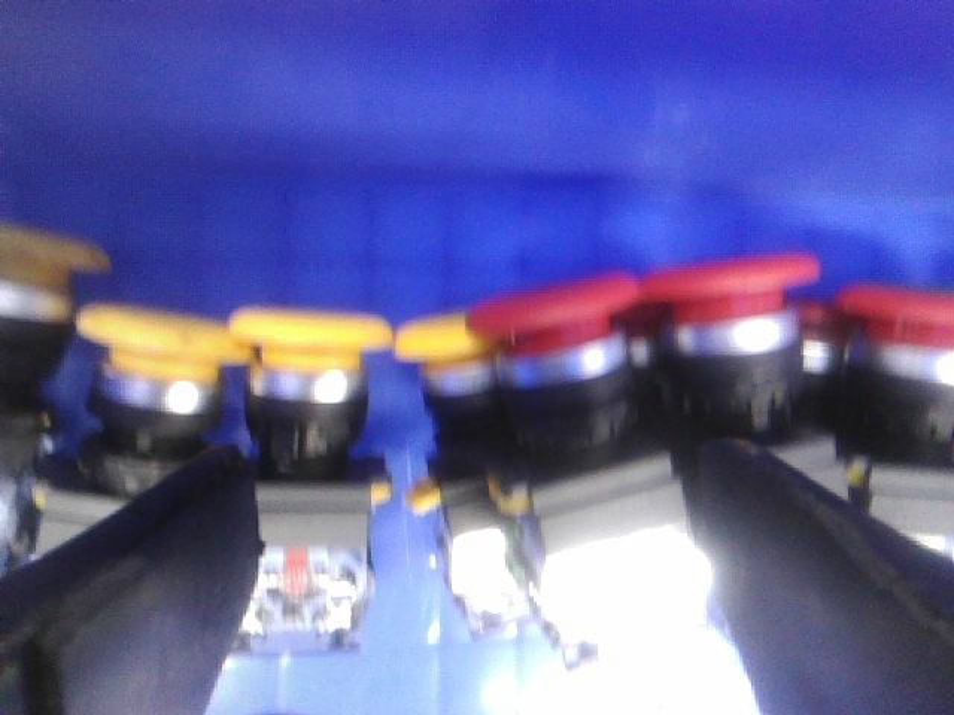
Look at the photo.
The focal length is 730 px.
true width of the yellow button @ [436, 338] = 11 mm
